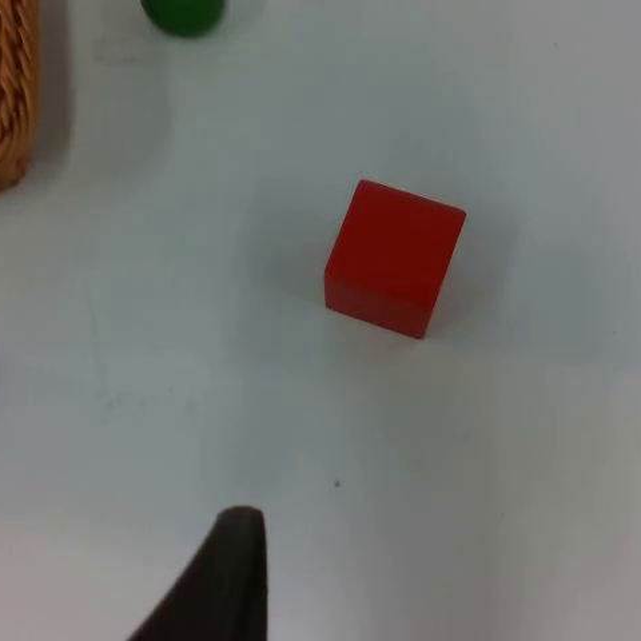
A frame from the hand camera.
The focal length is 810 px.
Would the red cube at (397,241) have to shift right in the image to move horizontally toward the green ball?
no
A curtain is raised over the photo from its bottom edge. Which of the green ball or the red cube at (397,241) gets covered first?
the red cube
Would you be wrong to say the green ball is in neither the centre nor the left of the picture?
yes
